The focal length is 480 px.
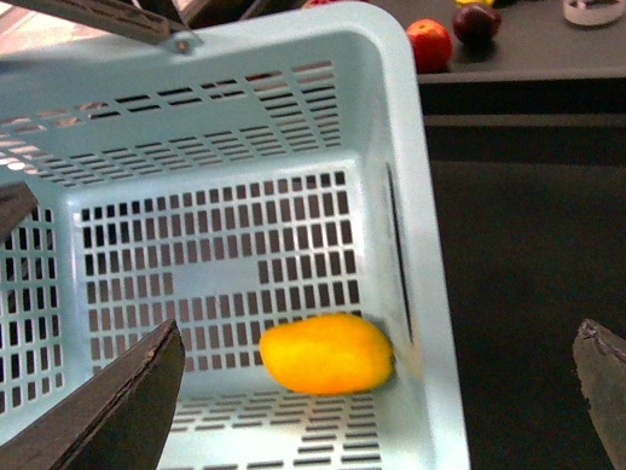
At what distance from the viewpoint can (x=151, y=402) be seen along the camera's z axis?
86mm

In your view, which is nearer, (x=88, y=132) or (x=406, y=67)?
(x=406, y=67)

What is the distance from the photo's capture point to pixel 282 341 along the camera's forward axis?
1.297ft

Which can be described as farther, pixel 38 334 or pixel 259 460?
pixel 38 334

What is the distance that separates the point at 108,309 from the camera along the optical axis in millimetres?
465

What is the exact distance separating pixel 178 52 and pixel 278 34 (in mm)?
57

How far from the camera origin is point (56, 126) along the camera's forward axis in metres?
0.326

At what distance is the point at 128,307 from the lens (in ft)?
1.518

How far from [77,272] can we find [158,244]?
85mm

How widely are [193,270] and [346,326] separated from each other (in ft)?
0.532

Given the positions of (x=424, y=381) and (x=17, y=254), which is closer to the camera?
(x=424, y=381)

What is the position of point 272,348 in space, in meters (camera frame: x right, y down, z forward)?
(-0.033, 0.092, 0.396)

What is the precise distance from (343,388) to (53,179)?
314 mm

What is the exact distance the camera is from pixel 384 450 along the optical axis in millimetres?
299

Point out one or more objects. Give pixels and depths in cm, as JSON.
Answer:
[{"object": "mango", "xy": [325, 353], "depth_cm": 37.7}]

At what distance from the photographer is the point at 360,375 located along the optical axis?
0.369 m

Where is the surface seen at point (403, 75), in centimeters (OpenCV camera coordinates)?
(4.6, -8.1, 24.1)

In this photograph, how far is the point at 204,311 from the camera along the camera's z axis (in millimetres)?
448
